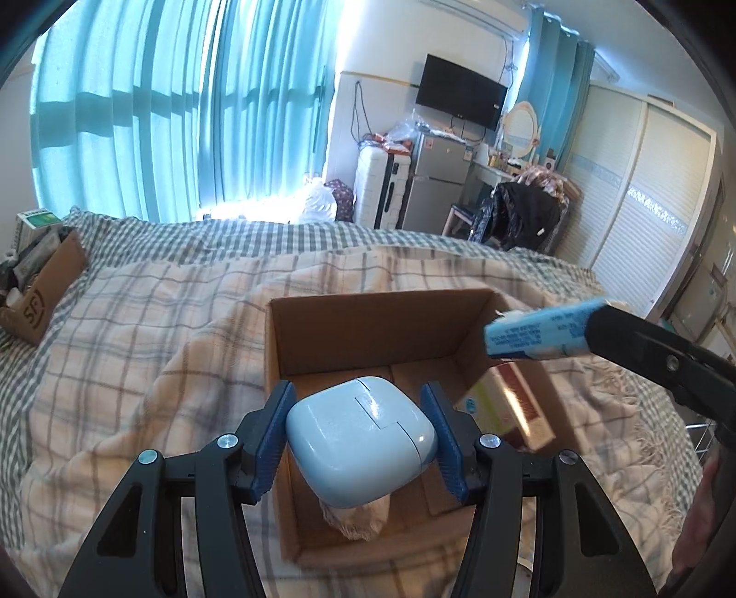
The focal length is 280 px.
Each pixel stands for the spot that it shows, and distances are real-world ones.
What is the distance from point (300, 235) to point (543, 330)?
1.398ft

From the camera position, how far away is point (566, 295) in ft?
1.479

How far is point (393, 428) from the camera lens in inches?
3.44

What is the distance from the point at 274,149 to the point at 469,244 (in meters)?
1.878

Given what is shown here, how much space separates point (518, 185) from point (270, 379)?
1453 mm

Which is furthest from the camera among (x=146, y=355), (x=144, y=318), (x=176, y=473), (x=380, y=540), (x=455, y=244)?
(x=455, y=244)

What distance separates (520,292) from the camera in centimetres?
39.1

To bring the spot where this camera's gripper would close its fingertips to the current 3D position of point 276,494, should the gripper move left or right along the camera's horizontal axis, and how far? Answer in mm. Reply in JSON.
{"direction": "left", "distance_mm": 41}

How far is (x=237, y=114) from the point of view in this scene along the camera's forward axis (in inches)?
60.41

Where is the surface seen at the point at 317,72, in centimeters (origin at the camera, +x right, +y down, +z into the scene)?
(-28.5, -174.7, 146.6)

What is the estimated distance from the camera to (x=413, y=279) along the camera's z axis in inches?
16.21

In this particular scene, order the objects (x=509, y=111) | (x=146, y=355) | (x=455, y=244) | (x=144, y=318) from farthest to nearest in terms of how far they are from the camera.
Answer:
(x=509, y=111) → (x=455, y=244) → (x=144, y=318) → (x=146, y=355)

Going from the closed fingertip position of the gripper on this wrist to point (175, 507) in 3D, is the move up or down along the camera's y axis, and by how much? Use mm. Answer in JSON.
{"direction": "down", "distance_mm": 22}

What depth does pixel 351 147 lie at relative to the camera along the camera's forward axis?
1.833 meters

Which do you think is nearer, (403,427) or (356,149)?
(403,427)

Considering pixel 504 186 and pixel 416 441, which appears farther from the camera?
pixel 504 186

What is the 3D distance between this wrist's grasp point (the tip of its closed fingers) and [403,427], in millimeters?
46

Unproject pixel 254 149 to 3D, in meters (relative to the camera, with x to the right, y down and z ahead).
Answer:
(-0.769, -1.242, 1.760)

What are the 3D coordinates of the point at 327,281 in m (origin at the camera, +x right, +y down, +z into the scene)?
(-0.040, -0.044, 0.374)

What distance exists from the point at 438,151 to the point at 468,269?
156.4 centimetres

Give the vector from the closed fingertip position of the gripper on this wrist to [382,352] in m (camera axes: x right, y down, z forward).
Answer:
(0.026, 0.004, 0.158)

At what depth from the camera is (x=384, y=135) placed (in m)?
1.775

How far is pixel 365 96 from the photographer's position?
156.9 centimetres

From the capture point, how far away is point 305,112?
1668 mm

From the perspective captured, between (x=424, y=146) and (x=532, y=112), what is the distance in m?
1.219

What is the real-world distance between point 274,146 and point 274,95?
41.5 centimetres

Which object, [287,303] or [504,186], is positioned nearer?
[287,303]
